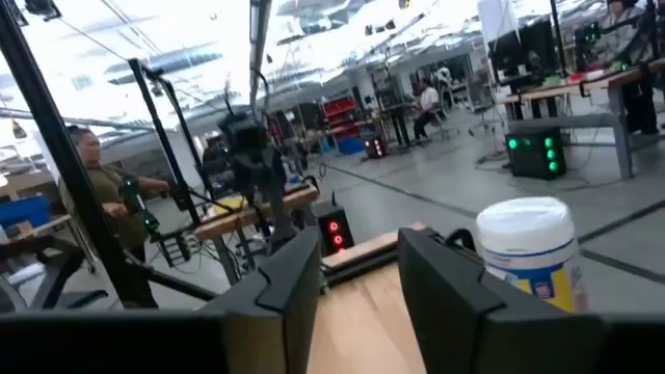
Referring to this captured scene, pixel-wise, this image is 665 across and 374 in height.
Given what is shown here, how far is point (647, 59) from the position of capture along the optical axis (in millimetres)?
2802

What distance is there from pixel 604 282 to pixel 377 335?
1.890 m

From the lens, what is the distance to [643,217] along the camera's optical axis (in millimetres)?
2284

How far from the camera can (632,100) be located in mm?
3053

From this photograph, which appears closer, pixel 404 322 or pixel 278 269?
pixel 278 269

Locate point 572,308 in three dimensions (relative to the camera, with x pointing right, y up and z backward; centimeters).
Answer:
(28.1, -14.1, -38.9)

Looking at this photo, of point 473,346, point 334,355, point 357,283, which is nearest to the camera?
point 473,346

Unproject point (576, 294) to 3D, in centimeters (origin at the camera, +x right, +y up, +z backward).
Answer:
(28.6, -12.5, -38.9)

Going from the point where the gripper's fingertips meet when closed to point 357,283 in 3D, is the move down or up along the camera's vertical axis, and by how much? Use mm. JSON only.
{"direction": "down", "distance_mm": 212}

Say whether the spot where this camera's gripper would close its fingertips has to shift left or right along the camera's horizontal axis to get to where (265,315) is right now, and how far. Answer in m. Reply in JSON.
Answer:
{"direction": "left", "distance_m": 0.022}

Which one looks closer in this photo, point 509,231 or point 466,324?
point 466,324

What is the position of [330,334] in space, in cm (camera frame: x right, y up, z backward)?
(-0.2, -28.4, -65.2)

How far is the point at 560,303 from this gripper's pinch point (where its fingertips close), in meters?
0.393

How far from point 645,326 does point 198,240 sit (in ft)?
6.691

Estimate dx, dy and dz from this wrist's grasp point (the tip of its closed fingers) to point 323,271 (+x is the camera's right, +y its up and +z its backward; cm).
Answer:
(-3.2, -19.9, -76.4)

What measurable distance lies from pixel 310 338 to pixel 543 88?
3.951 m

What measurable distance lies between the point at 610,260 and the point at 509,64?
267.0 cm

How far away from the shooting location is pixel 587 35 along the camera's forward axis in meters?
3.135

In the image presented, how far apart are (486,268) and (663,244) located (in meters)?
2.347

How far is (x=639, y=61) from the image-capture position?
2834 mm

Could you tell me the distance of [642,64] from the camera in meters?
2.723

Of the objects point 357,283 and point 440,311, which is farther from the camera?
point 357,283

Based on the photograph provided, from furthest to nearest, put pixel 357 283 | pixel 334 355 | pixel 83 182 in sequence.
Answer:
pixel 357 283 → pixel 83 182 → pixel 334 355

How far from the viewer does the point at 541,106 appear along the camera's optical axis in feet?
11.777

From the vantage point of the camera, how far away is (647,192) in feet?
8.492

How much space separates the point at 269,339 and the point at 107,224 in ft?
2.613

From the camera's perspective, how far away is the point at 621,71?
280.4cm
